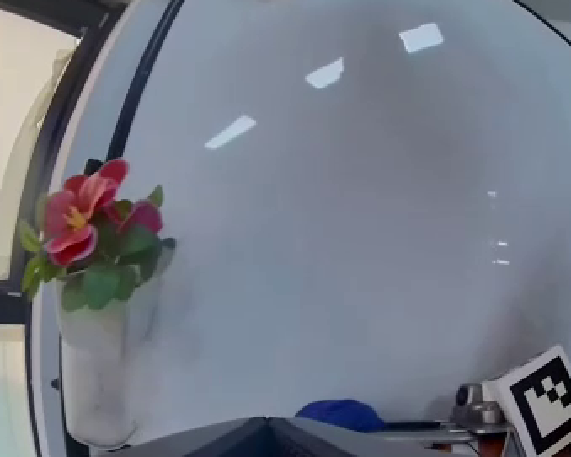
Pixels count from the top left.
**Question:** I'd like the distance from the camera to the spot at (201, 155). Use centimetres.
**Answer:** roughly 26.0 cm

**Question:** Is the camera more than 50 cm away from the spot at (204, 103)? Reply YES or NO.
**Answer:** NO

**Question:** What depth would a depth sensor at the camera report for the spot at (106, 299)? Use centimetres.
**Answer:** roughly 12.0 cm

**Question:** Find which of the spot at (470, 142) and the spot at (304, 326) lies farther from the camera.
**Answer:** the spot at (470, 142)

**Question:** How far does the camera sit from the spot at (176, 339)? Use centimetres.
**Answer:** roughly 22.3 cm

